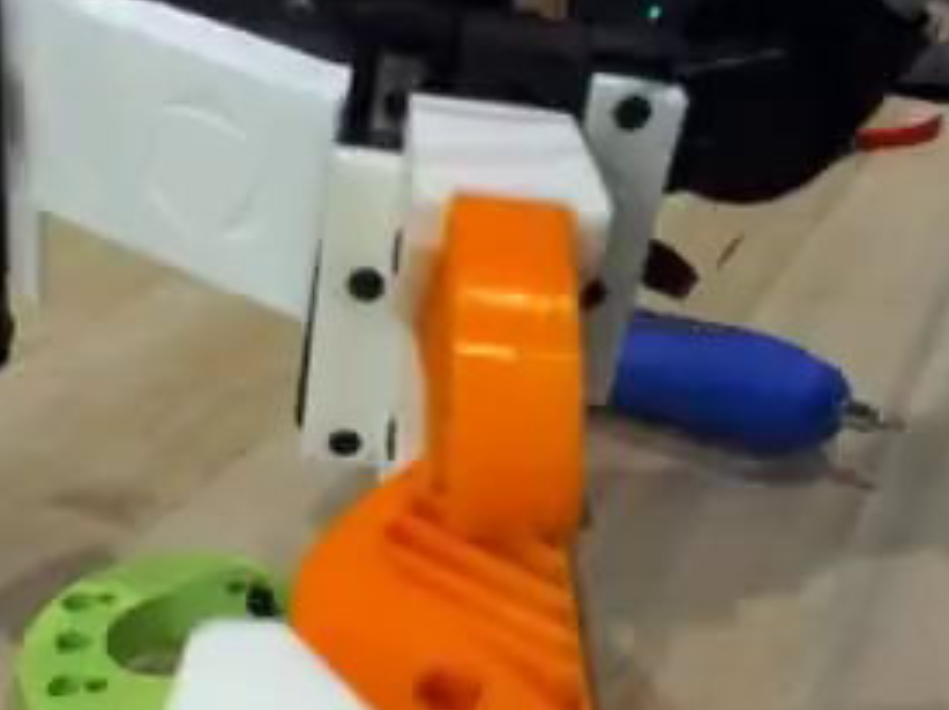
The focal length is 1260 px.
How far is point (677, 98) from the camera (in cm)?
23.3
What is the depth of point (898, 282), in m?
0.67
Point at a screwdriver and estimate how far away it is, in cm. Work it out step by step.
Pixel: (718, 382)
Endpoints: (737, 451), (767, 333)
Size in pixels = √((767 − 737)² + (451 − 333)²) = 122 px
Physical size ≈ 4.9 cm
Depth = focal length × physical size / size in pixels = 1260 × 4.9 / 122 = 50.6 cm
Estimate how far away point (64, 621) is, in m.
0.39
